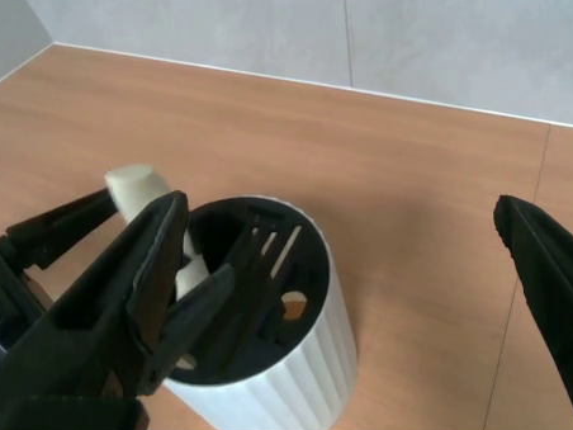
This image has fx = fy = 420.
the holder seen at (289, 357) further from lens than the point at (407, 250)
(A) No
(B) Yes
(A)
